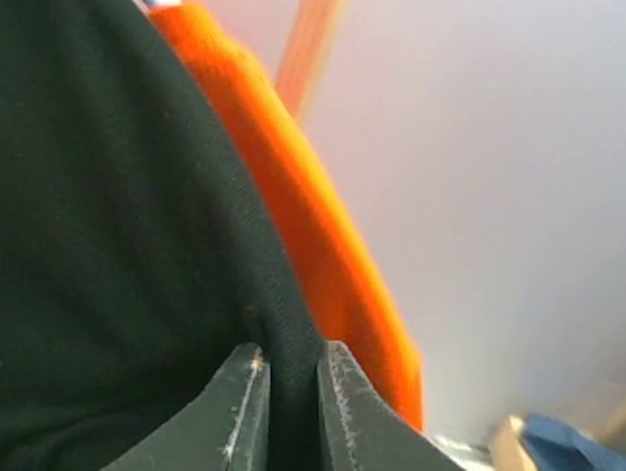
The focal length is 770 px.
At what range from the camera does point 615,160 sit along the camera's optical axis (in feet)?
2.189

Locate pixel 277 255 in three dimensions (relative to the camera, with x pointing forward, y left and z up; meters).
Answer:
(0.147, 0.007, -0.004)

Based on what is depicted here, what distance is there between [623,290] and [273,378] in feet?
2.288

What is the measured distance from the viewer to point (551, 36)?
59.6cm

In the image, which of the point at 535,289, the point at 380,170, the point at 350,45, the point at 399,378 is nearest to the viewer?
the point at 399,378

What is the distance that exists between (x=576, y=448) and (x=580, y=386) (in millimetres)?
72

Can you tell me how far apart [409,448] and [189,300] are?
77 millimetres

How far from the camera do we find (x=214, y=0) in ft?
1.831

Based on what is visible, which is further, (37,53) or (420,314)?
(420,314)

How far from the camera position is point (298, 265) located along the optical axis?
156mm

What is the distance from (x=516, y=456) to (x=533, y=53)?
43.9 cm

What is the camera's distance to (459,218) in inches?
27.32

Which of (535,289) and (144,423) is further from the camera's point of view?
(535,289)

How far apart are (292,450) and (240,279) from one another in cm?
3.4

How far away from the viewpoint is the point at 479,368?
32.11 inches

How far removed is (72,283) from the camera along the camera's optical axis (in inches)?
6.57

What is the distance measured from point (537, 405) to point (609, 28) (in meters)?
0.440

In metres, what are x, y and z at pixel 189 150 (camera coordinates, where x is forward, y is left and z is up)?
(0.153, 0.025, 0.017)

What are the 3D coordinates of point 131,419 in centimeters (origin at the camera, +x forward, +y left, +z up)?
(16.5, 4.0, -4.0)

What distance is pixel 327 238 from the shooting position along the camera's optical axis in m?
0.152

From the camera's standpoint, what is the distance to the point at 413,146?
0.646 meters

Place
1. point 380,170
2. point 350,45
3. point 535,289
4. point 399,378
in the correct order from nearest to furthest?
point 399,378 < point 350,45 < point 380,170 < point 535,289

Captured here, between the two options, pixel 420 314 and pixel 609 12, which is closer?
pixel 609 12
